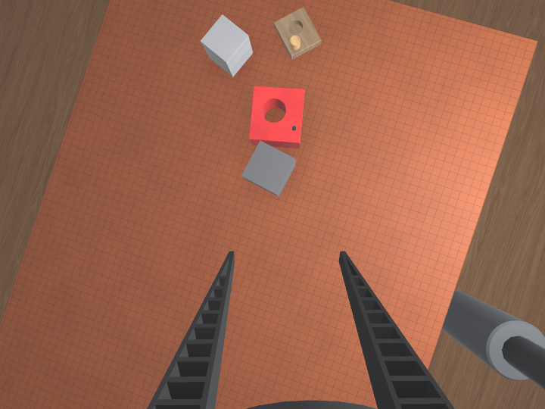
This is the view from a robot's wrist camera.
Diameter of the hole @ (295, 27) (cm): 2.4 centimetres
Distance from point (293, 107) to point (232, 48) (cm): 13.1 centimetres
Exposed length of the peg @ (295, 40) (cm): 1.4 centimetres
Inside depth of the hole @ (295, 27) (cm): 1.1 centimetres
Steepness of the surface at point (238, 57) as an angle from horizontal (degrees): 90 deg
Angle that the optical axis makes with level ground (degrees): 86 deg
